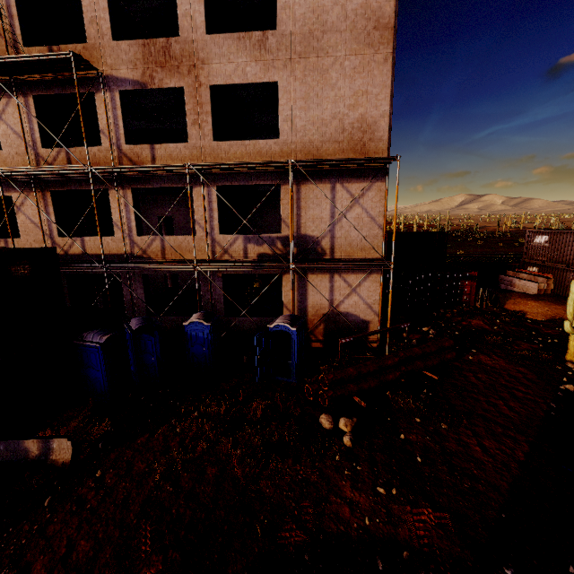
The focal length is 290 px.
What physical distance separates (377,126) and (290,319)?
8734 millimetres

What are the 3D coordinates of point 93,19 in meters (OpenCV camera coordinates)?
(-7.98, -11.05, 11.84)

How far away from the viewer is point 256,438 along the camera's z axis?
808 centimetres

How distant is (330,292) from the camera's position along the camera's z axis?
44.5ft

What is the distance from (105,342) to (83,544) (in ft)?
18.5

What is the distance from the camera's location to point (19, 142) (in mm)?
13141

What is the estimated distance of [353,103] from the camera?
38.7ft

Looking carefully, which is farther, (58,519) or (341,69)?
(341,69)

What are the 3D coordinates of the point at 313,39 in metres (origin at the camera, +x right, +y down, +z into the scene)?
(1.05, -9.83, 11.41)

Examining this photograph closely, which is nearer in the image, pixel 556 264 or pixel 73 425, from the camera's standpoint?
pixel 73 425

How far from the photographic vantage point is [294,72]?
38.4ft

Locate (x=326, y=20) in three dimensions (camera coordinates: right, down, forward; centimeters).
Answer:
(156, -1045, 1124)

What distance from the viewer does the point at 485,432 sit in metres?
8.28

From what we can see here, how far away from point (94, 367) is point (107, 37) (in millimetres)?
13349

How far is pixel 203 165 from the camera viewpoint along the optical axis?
11492 mm

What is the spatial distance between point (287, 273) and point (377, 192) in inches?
210

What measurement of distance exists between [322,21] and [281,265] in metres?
9.72

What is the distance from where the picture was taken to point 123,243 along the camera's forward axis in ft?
44.4

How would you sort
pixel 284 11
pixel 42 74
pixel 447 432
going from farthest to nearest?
pixel 42 74
pixel 284 11
pixel 447 432

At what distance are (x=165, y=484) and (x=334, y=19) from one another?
1647cm

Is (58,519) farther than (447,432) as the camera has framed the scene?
No

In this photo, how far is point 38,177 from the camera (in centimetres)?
1318

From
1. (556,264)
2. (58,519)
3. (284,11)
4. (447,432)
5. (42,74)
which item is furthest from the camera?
(556,264)
